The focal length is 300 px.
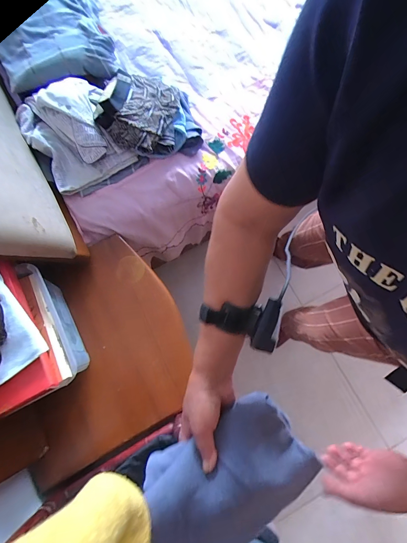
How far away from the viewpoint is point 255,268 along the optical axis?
36.2 centimetres

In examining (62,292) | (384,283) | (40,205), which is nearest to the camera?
(384,283)

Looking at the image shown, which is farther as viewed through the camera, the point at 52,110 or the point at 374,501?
the point at 52,110

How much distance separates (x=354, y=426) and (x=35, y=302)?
116.1cm

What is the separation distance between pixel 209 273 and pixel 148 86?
646 mm

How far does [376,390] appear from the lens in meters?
1.13

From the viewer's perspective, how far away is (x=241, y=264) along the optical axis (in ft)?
1.19

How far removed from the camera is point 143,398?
67.1 cm

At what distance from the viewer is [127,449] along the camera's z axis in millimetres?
653

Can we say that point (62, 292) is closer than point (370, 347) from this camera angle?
No

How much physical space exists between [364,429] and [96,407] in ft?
3.24

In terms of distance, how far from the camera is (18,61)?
31.17 inches

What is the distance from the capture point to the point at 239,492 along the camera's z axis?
0.38 metres

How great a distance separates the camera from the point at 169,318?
27.79 inches

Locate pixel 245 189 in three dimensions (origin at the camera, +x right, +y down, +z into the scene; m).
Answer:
(0.046, -0.091, 0.336)

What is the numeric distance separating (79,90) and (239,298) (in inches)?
26.46

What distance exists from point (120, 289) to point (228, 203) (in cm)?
46.0

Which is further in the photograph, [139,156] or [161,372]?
[139,156]

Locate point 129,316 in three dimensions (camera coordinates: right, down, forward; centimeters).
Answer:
(-17.4, 10.6, 71.1)

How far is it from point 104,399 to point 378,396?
1.00 meters

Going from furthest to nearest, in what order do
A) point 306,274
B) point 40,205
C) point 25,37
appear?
point 306,274 > point 25,37 > point 40,205

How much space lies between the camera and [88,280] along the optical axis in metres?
0.73

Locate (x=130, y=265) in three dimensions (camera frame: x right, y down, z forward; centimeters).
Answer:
(-17.9, -1.3, 73.6)
